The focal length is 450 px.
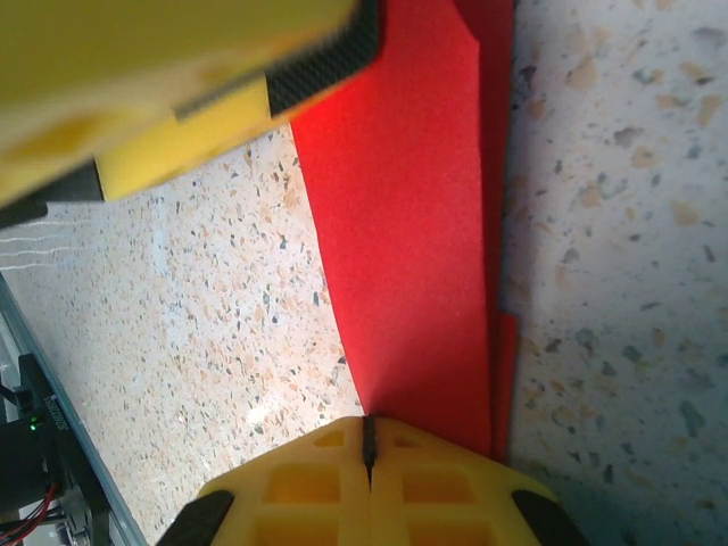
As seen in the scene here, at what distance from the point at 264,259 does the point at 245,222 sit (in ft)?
0.04

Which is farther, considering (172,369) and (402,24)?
(172,369)

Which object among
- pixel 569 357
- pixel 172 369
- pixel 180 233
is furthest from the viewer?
pixel 172 369

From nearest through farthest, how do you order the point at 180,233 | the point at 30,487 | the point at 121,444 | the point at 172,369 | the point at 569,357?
the point at 569,357 → the point at 180,233 → the point at 172,369 → the point at 121,444 → the point at 30,487

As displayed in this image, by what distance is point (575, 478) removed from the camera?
67 mm

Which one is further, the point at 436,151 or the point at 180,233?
the point at 180,233

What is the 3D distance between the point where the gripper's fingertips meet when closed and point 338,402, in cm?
1.5

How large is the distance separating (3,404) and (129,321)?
285mm

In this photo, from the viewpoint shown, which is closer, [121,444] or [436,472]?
[436,472]

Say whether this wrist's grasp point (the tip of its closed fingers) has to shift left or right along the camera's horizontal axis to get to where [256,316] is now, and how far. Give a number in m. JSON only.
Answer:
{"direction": "left", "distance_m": 0.032}

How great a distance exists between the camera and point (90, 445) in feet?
0.96

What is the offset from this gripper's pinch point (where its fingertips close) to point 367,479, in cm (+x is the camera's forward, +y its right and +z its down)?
(-2.7, -0.1, -0.5)

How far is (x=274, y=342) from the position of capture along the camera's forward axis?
0.392ft

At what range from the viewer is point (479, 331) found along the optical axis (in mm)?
71

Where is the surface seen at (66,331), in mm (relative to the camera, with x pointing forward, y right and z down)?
(293, -199, 36)

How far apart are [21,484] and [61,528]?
0.249 feet

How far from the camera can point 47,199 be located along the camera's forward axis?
91mm

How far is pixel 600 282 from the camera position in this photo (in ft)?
0.20

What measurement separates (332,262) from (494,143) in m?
0.04

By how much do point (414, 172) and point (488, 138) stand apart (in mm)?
13

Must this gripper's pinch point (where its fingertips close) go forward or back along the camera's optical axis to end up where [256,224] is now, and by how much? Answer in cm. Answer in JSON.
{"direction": "forward", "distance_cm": 2.4}

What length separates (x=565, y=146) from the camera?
0.202 ft

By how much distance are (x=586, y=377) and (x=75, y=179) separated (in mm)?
99

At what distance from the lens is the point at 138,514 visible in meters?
0.24

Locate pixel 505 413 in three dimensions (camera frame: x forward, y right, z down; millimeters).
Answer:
(73, 23, 22)

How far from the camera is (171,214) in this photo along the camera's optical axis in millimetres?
154

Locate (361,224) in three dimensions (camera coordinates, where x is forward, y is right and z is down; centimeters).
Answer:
(8.5, -0.1, -1.0)
